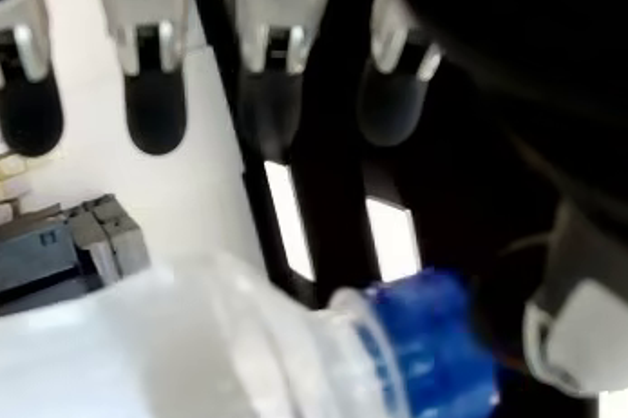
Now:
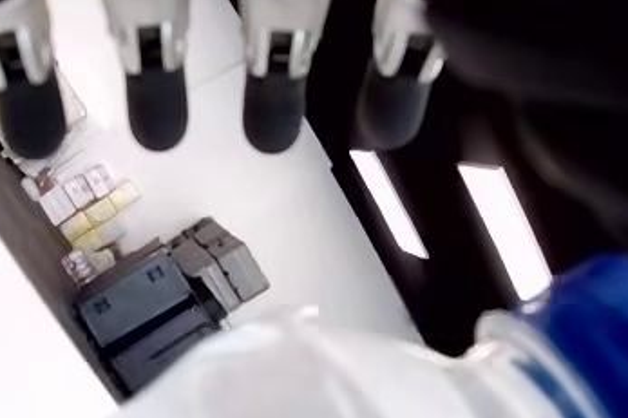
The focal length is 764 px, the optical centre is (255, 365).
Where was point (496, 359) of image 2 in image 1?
[340, 318]
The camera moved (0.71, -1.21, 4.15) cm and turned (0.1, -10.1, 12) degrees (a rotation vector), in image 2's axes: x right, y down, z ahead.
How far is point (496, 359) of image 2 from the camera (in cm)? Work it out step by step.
Same point in image 1: (340, 318)
Lens distortion: too large to triangulate
Depth by eye ~ 7.4 cm
